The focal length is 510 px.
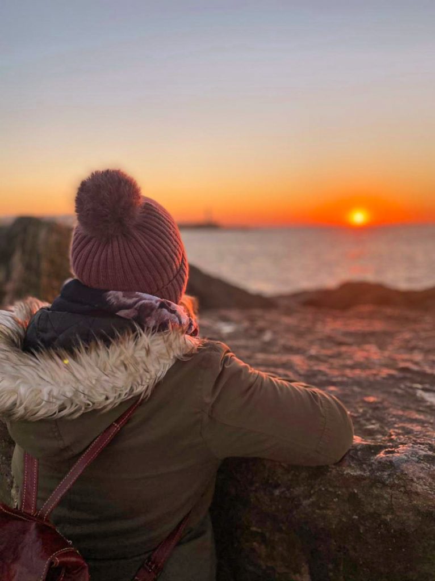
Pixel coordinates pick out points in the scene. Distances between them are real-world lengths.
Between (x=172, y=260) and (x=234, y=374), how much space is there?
48 cm

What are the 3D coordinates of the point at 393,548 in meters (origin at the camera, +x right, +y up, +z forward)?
(0.67, -0.99, 1.96)

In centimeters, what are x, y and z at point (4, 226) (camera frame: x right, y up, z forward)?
(-363, 110, 874)

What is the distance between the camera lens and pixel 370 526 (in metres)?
1.98

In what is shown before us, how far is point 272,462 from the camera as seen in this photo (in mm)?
2174

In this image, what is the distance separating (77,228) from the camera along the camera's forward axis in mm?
1951

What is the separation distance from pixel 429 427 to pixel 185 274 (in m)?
1.40

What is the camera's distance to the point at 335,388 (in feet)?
10.2

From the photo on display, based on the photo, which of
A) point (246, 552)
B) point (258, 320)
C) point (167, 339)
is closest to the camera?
point (167, 339)

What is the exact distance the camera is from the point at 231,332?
4.95 m

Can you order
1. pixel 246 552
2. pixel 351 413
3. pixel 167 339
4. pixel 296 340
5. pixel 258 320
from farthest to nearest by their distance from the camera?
pixel 258 320 > pixel 296 340 > pixel 351 413 > pixel 246 552 > pixel 167 339

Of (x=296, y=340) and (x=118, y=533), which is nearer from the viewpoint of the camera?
(x=118, y=533)

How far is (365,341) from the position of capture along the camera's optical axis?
15.5 feet

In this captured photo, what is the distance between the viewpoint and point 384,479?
2018 millimetres

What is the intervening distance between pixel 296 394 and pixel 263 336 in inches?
118

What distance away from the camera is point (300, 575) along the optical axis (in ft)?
6.88

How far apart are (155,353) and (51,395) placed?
0.36 m

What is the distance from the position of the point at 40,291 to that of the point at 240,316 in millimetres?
2246

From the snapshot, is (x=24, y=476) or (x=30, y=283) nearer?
(x=24, y=476)

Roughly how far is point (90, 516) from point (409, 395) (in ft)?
6.49

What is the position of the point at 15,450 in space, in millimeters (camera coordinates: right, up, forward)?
(-829, -655, 2098)

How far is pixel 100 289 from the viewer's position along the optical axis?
1.78 metres
